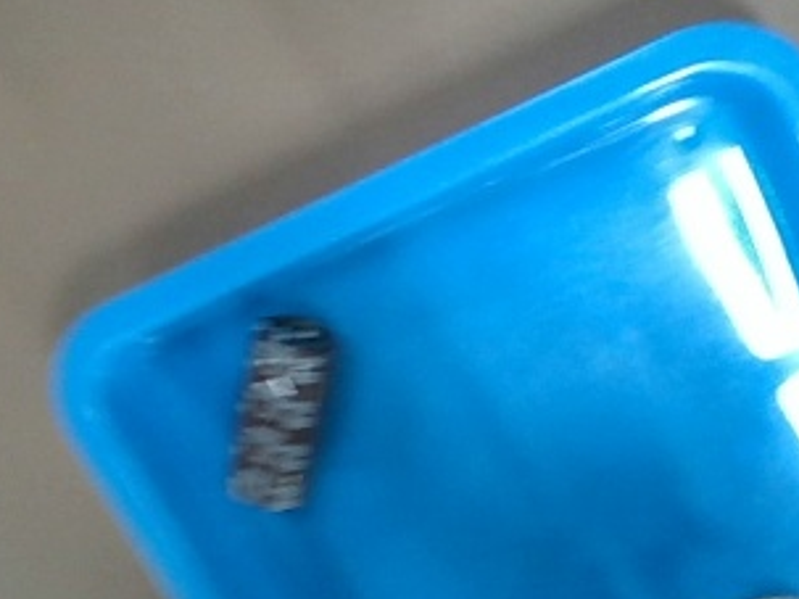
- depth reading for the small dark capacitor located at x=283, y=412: 0.34m
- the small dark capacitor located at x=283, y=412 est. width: 0.03m
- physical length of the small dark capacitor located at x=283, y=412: 0.07m
